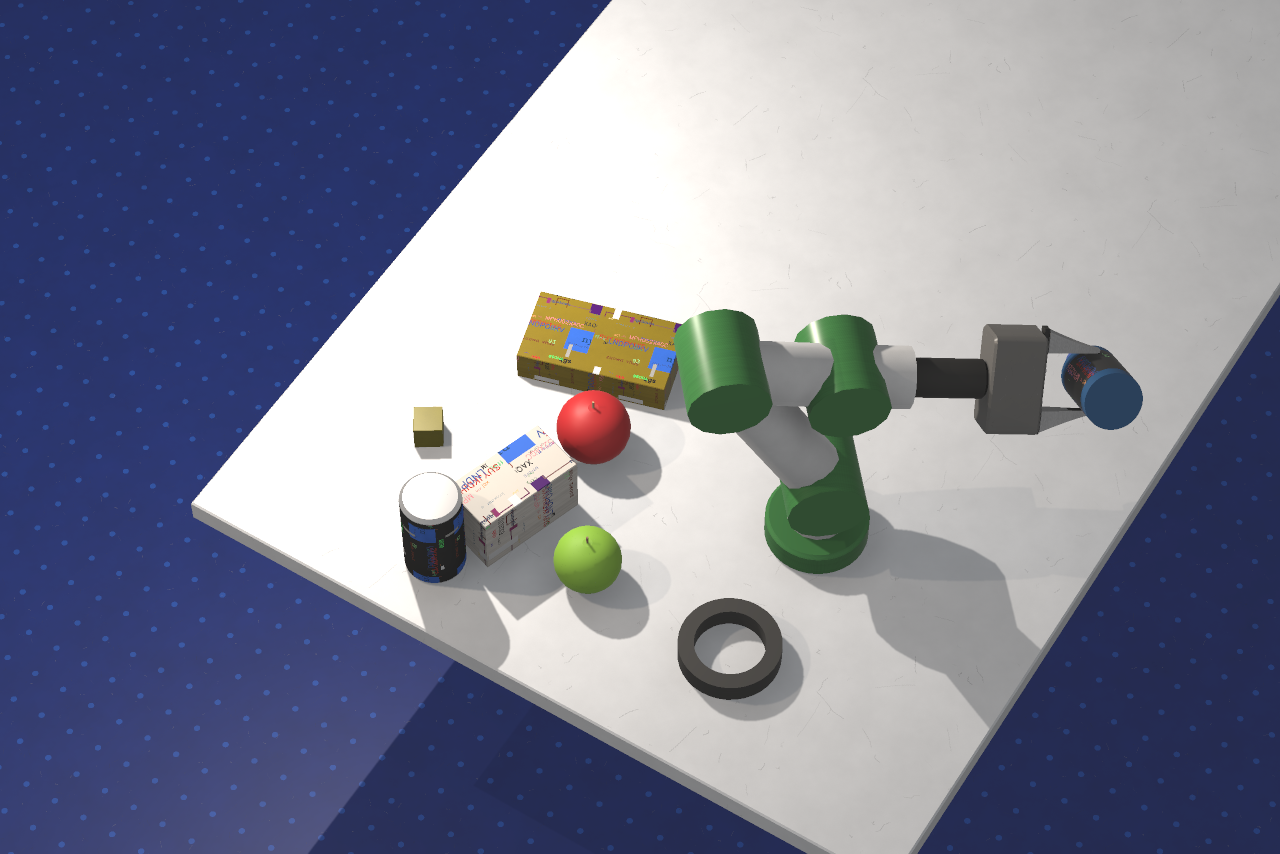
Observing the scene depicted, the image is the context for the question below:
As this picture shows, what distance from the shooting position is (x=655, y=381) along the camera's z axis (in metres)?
3.800

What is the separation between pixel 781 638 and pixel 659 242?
555 millimetres

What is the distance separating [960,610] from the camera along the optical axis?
368.0cm

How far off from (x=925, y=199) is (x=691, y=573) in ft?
1.891

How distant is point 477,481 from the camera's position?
3678 mm

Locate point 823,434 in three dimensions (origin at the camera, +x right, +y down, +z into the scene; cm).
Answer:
(18.6, 0.8, 353.0)

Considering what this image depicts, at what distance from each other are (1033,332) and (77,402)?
1.596 m

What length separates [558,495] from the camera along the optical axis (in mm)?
3709

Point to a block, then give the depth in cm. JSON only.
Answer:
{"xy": [428, 426], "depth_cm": 377.5}

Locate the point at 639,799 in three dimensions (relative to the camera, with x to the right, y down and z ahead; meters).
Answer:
(-0.001, 0.461, 4.304)

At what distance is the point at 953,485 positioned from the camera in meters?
3.770

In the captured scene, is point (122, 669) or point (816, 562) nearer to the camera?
point (816, 562)

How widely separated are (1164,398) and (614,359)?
608 mm

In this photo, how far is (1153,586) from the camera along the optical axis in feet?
14.705

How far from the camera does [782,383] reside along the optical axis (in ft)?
11.362

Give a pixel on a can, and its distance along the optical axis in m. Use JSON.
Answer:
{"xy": [432, 527], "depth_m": 3.604}

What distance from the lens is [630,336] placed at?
3834mm

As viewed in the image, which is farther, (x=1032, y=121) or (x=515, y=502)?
(x=1032, y=121)

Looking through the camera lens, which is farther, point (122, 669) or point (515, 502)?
point (122, 669)
